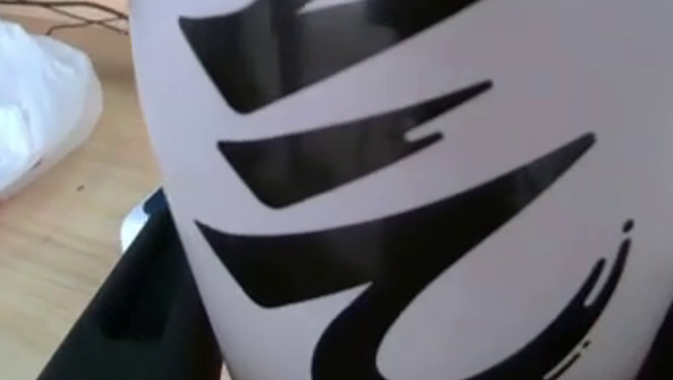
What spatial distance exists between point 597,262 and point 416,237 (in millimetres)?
20

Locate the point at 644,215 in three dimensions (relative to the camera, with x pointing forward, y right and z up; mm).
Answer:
(65, 32, -3)

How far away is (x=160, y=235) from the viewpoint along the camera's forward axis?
0.096 m

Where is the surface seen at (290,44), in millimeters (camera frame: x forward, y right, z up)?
(58, -4, 13)

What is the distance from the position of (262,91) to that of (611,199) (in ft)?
0.118

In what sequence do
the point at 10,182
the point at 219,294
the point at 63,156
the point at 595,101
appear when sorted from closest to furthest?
1. the point at 595,101
2. the point at 219,294
3. the point at 10,182
4. the point at 63,156

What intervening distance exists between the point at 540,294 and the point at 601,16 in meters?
0.029

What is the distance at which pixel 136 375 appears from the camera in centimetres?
7.5

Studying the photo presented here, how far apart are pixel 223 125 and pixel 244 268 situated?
0.017 m

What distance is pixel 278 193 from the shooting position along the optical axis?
65 mm

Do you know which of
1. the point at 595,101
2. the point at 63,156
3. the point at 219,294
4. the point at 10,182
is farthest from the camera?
the point at 63,156

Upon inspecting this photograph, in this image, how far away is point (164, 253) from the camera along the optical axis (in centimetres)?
9.5

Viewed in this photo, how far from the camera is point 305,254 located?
2.66 inches

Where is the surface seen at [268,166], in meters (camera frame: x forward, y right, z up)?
(0.064, -0.007, 0.002)

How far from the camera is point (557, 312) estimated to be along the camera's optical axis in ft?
0.225

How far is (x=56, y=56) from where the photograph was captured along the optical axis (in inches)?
22.69

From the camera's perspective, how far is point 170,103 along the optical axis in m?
0.068

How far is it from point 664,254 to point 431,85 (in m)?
0.035

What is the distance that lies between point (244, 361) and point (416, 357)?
0.94 inches

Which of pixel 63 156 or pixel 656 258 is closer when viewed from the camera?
pixel 656 258

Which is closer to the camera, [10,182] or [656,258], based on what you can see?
[656,258]

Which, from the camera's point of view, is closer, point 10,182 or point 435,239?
point 435,239

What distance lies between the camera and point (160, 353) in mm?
78
